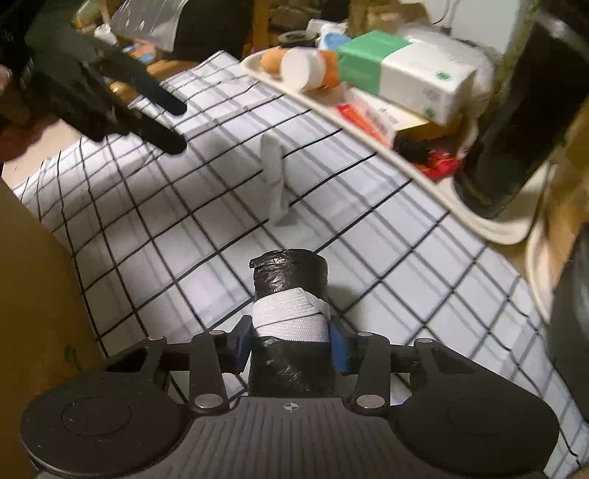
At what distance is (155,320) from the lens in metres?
0.183

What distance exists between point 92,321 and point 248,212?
163 mm

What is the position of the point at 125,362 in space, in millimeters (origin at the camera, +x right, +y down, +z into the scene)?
(-50, 32, 68)

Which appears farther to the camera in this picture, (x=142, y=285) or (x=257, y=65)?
(x=257, y=65)

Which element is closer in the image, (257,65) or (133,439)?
(133,439)

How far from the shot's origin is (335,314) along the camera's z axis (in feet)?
0.613

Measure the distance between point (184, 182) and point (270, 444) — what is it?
9.67 inches

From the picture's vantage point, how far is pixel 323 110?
27.6 centimetres

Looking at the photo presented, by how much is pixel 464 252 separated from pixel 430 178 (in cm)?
8.1

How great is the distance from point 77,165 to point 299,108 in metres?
0.293

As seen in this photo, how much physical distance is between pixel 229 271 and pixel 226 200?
6.7cm

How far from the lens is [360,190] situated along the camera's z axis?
0.235 meters

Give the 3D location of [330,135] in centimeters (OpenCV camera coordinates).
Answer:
(4.1, -12.8, 27.1)

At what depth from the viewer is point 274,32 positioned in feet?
2.049

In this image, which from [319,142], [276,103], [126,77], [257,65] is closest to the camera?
[126,77]

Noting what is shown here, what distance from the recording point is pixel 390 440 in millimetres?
43

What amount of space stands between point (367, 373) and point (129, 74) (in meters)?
0.264

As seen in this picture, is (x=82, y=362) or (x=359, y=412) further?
(x=82, y=362)

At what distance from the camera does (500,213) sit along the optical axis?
219 millimetres

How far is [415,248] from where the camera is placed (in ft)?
0.687

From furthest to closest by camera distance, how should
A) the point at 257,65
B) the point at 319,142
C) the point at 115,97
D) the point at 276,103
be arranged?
the point at 257,65
the point at 276,103
the point at 319,142
the point at 115,97

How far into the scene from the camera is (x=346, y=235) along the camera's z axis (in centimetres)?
21.5

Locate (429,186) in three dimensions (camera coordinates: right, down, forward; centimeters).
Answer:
(12.7, -6.4, 22.8)
